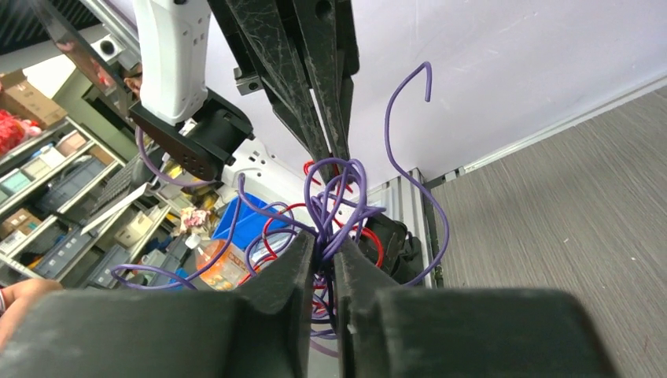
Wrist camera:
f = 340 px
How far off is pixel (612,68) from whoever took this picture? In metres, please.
0.582 metres

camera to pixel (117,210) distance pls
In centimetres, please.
70.5 centimetres

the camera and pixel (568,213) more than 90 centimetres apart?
no

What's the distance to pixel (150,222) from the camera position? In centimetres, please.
391.1 centimetres

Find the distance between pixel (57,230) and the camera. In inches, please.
127.9 inches

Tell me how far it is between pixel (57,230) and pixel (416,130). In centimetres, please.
381.5 centimetres

